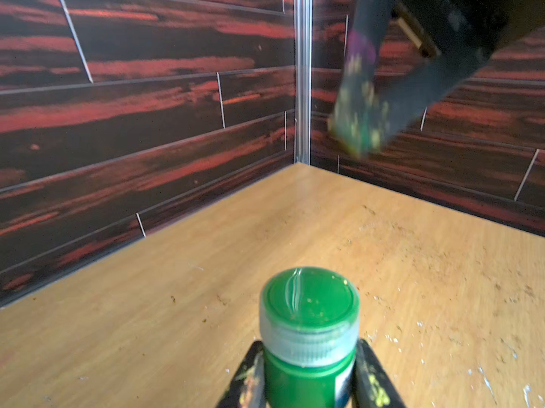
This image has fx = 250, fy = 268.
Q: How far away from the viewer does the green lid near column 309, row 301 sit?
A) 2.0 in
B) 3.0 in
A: B
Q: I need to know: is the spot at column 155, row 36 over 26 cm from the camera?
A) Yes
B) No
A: A
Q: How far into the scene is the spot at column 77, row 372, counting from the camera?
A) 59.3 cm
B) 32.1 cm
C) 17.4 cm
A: B
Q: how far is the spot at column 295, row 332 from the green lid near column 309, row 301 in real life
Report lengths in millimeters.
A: 10 mm
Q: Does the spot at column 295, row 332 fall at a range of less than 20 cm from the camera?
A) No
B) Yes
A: B
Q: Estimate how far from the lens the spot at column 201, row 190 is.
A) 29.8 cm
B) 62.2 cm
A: B
